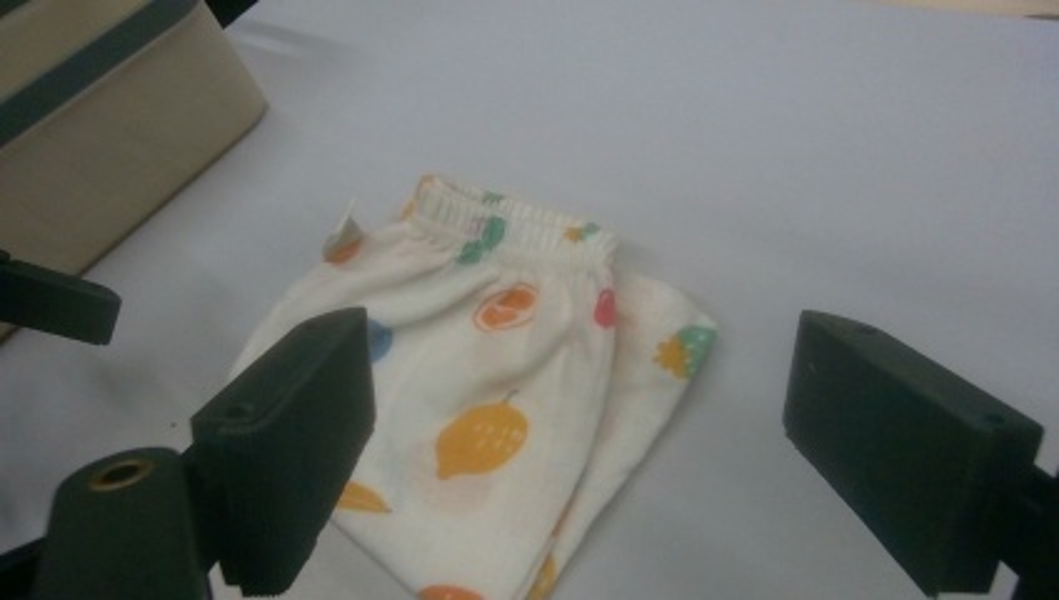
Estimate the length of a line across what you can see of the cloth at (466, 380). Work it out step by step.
Physical size ~ 14.2 cm
Edges: (346, 531), (592, 223)
Size in pixels = sqrt((592 - 346)**2 + (531 - 223)**2) = 394 px
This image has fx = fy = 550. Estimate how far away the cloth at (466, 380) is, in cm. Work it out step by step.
Depth = focal length * physical size / size in pixels = 550 * 14.2 / 394 = 19.8 cm
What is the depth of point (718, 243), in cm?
22.2
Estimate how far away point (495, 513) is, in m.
0.17
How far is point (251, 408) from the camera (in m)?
0.07
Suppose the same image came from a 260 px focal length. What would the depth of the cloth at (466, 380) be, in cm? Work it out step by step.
Depth = focal length * physical size / size in pixels = 260 * 14.2 / 394 = 9.4 cm
